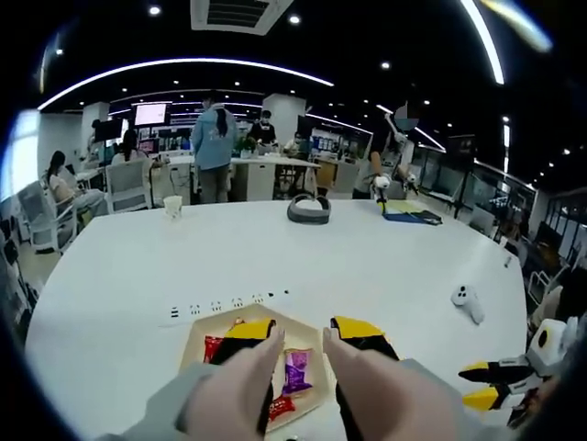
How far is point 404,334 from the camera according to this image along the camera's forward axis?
0.297m

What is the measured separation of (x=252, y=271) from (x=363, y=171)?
1.268m

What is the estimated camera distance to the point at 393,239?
713 millimetres

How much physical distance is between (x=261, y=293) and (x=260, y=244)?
19.7 cm

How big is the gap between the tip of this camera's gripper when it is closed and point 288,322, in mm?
191

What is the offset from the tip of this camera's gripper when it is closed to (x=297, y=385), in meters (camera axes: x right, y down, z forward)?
(0.000, 0.154, 0.065)

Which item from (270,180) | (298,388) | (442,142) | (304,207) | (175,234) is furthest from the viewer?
(442,142)

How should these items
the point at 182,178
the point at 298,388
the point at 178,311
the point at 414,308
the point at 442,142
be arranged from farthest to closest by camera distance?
the point at 442,142 > the point at 182,178 > the point at 414,308 > the point at 178,311 > the point at 298,388

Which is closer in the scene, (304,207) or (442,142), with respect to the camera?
(304,207)

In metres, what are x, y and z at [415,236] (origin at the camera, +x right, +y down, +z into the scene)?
(0.529, 0.044, 0.775)

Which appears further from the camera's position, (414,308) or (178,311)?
(414,308)

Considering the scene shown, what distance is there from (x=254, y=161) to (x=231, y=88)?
3.456 meters

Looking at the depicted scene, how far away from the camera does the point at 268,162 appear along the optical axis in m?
2.614

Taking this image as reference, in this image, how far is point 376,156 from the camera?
1.266 metres

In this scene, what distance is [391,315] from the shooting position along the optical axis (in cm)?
34.8

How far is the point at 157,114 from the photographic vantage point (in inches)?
65.68

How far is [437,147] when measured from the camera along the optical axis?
4356 mm

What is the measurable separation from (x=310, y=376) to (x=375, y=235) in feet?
1.987

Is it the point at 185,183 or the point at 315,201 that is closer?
the point at 315,201

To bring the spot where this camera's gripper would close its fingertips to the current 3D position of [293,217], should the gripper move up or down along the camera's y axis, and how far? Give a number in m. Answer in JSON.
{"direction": "up", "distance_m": 0.087}

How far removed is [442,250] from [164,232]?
1.078 m

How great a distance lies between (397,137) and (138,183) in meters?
2.241

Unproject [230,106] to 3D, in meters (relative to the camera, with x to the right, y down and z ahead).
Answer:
(-2.015, -3.533, 4.632)

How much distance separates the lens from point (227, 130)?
1607 millimetres

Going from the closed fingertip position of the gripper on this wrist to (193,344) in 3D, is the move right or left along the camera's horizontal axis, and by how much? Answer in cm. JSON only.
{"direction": "left", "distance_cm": 15.1}

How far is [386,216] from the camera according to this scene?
964 millimetres

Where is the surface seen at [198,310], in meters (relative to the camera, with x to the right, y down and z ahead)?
(-0.186, 0.153, 0.299)
